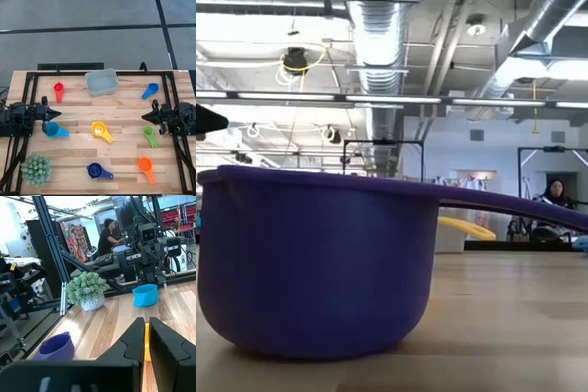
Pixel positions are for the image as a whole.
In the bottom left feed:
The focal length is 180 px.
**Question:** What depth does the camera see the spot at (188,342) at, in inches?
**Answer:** about 2.7 in

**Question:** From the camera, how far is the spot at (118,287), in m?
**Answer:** about 0.785 m

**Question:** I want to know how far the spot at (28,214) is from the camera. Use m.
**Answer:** about 5.546 m

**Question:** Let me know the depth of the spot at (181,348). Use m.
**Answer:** about 0.062 m

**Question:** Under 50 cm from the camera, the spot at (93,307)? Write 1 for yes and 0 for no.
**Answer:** 0

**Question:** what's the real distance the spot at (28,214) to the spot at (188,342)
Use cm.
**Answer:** about 628.8 cm

